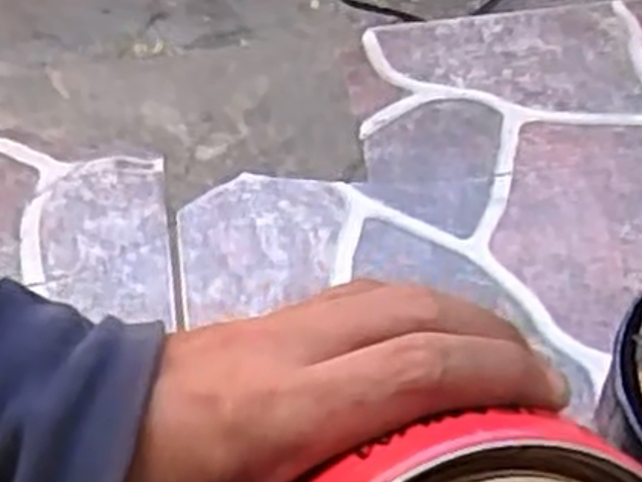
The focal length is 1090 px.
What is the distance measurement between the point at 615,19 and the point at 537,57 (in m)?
0.059

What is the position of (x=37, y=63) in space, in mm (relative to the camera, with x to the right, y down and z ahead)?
(-185, -116, 700)

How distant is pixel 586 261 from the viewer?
0.550 meters

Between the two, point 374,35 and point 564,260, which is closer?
point 564,260

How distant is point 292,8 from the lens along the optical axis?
2.403 feet

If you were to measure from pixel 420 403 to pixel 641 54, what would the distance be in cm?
44.4

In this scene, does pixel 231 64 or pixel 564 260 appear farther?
pixel 231 64

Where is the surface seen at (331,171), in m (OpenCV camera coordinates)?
(0.005, -0.037, 0.585)

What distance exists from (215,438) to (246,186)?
32.0cm

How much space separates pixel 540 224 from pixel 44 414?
0.355 metres

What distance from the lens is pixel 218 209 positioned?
0.564 meters

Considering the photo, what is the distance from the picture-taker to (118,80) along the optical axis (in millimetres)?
649

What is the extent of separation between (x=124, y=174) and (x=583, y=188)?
243mm

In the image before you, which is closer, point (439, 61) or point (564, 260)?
point (564, 260)

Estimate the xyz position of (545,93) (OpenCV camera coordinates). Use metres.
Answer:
(0.127, -0.084, 0.627)

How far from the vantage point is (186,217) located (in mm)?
563

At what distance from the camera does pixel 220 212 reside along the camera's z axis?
56.3cm

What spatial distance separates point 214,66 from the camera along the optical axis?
65.2 centimetres

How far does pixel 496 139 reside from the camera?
0.601 metres

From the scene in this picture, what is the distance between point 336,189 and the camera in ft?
1.895
